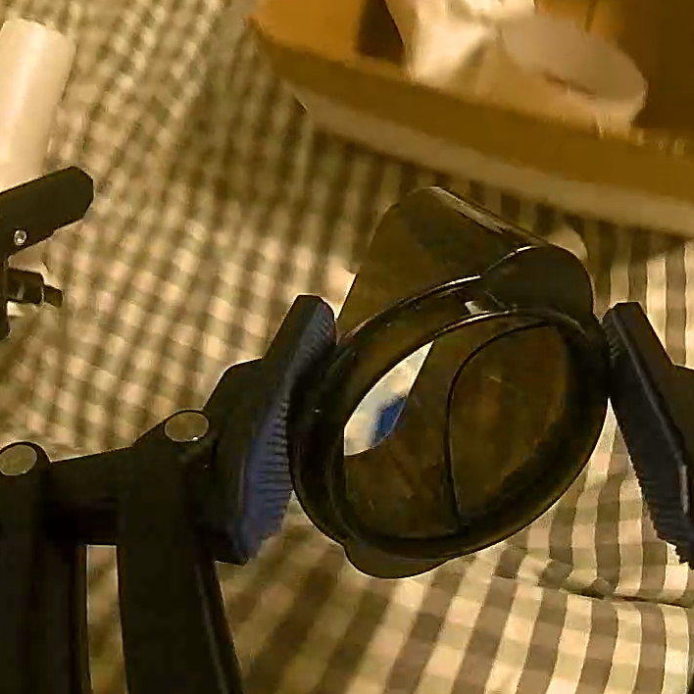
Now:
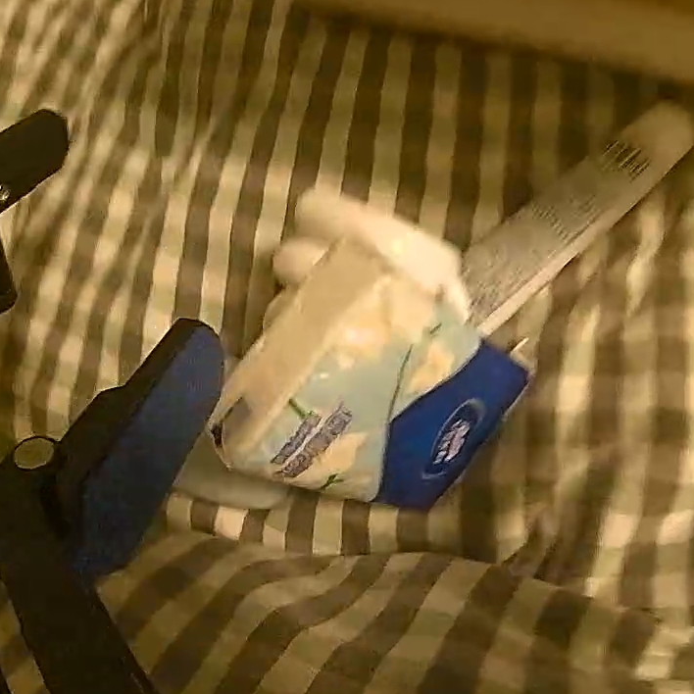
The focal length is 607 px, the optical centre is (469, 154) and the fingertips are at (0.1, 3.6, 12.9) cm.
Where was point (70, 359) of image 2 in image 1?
[145, 366]
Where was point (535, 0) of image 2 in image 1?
[483, 159]
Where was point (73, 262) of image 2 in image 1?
[145, 298]
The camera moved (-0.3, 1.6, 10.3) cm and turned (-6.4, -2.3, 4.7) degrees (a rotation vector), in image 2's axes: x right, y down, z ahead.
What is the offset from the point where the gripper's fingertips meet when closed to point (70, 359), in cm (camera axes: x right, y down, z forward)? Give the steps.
Match in image 1: (145, 366)
Lens distortion: too large to triangulate
Depth by eye ≈ 17.6 cm
Right of the camera ≈ -14.5 cm
Down from the camera ≈ 7.4 cm
From the fingertips = (right, down, depth) - fingertips = (-14.5, 7.4, 17.6) - (0.1, 3.6, 12.9) = (-14.6, 3.8, 4.7) cm
Between the fingers? no
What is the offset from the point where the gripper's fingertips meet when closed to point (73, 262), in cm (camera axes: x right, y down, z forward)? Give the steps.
Match in image 1: (145, 298)
Lens distortion: too large to triangulate
Depth by eye ≈ 19.4 cm
Right of the camera ≈ -15.2 cm
Down from the camera ≈ 4.1 cm
From the fingertips = (right, down, depth) - fingertips = (-15.2, 4.1, 19.4) - (0.1, 3.6, 12.9) = (-15.3, 0.5, 6.5) cm
Between the fingers? no
